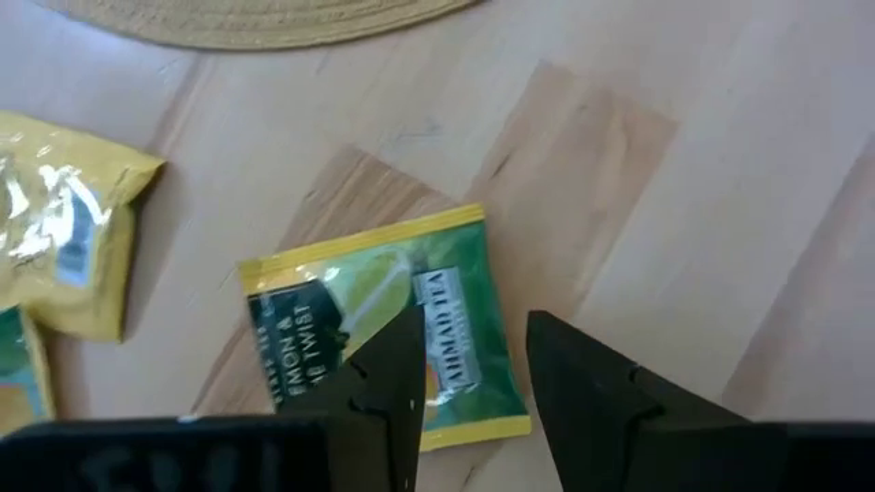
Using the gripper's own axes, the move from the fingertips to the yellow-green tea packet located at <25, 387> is 15 centimetres to the left, 4 centimetres down and 3 centimetres forward.
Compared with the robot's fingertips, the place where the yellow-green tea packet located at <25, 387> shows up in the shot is lower.
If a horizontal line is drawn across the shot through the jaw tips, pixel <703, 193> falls above it.
